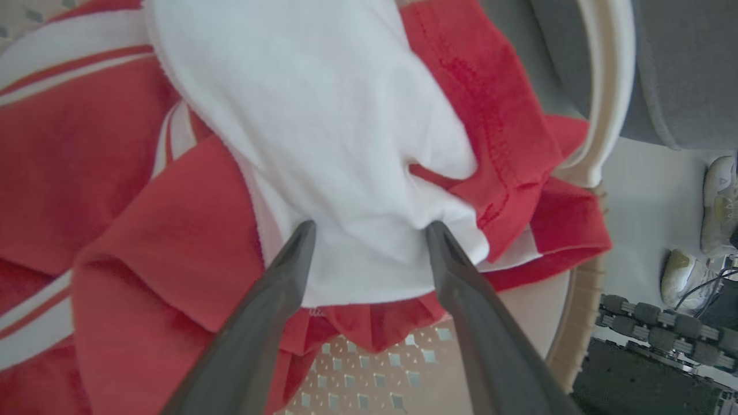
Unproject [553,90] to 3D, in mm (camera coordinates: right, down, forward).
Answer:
(190, -135, 285)

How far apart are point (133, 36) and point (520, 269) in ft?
0.597

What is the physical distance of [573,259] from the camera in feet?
0.340

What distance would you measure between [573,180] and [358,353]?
5.05 inches

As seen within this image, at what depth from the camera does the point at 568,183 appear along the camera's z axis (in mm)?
100

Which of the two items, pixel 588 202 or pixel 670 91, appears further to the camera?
pixel 670 91

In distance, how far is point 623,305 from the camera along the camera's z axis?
30.1cm

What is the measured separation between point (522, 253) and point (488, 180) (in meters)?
0.037

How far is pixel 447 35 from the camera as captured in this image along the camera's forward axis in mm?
85

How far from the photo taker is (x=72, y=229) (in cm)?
8.4

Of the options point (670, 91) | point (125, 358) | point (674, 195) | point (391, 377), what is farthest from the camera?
point (674, 195)

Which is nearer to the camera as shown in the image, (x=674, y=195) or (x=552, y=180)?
(x=552, y=180)

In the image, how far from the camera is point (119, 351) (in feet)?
0.271

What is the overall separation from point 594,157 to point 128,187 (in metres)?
0.161

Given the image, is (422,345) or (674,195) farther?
(674,195)

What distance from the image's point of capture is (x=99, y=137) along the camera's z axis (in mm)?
89

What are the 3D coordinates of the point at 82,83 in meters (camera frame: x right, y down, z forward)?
(-0.096, -0.045, 0.086)

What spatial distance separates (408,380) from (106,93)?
16.6 cm

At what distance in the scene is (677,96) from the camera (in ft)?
0.624

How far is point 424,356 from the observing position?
0.134 metres

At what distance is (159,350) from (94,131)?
0.249ft

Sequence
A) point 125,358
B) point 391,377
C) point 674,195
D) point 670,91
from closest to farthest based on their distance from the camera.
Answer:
point 125,358 < point 391,377 < point 670,91 < point 674,195

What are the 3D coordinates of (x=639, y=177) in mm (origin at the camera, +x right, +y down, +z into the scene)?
(452, -72, 452)
